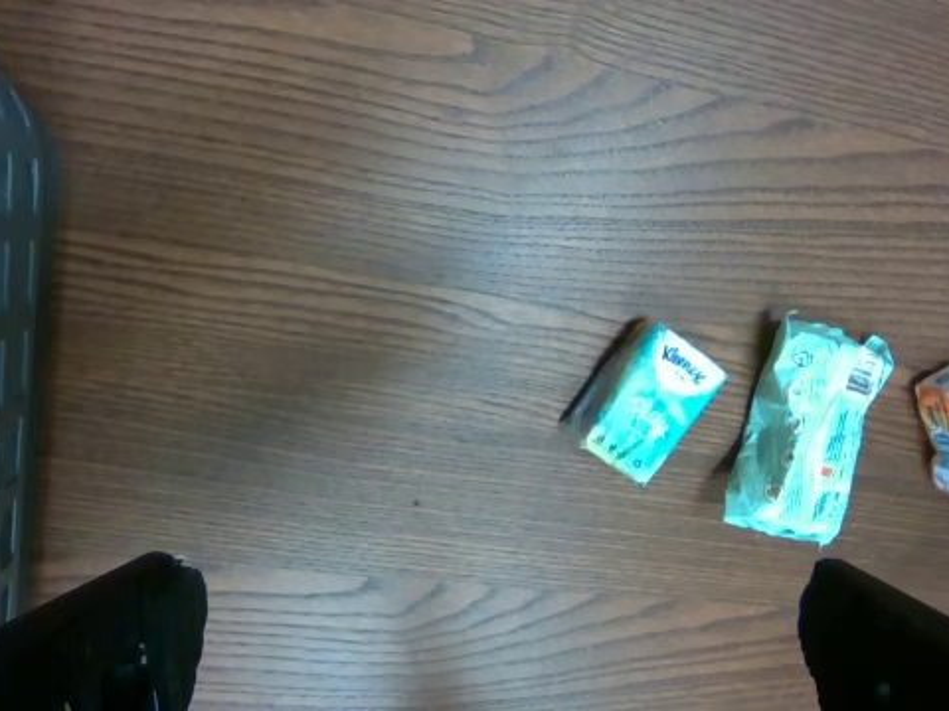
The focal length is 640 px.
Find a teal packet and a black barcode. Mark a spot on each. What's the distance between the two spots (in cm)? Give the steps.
Teal packet: pixel (825, 374), depth ≈ 34.3 cm
Black barcode: pixel (944, 441), depth ≈ 37.7 cm
Gap across the image ≈ 9.8 cm
Depth gap = 37.7 - 34.3 = 3.4 cm
Total distance = sqrt(gap across the image^2 + depth gap^2) = sqrt(9.8^2 + 3.4^2) = 10.4 cm
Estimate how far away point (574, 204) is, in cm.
33.0
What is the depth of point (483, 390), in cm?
34.0
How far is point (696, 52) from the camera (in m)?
0.327
